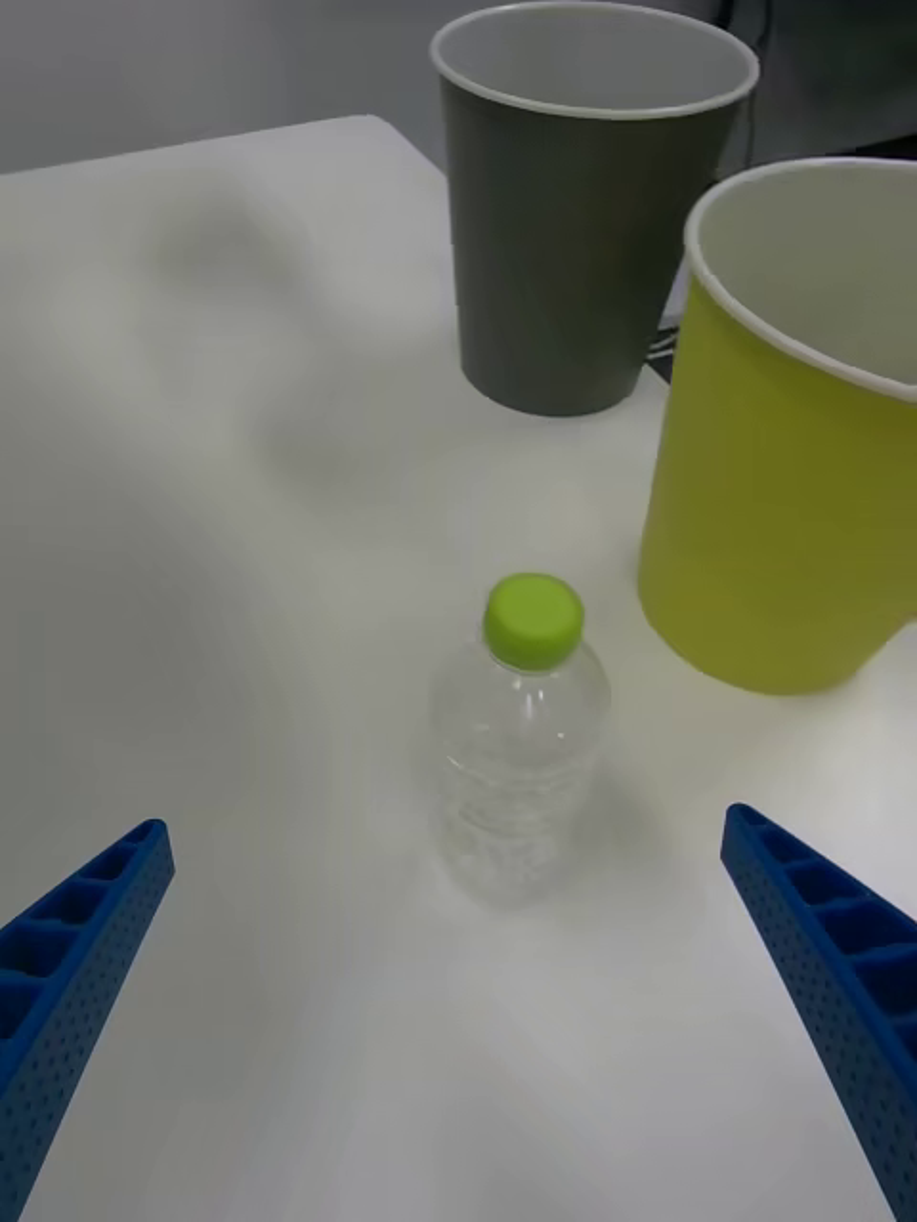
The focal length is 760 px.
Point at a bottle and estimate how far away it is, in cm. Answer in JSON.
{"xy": [516, 755], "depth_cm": 25.4}
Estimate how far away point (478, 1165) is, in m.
0.314
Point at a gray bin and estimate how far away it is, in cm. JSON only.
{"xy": [583, 201], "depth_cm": 45.8}
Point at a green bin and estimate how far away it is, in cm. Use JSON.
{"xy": [793, 430], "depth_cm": 30.6}
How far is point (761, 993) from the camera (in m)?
0.358
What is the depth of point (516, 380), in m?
0.596
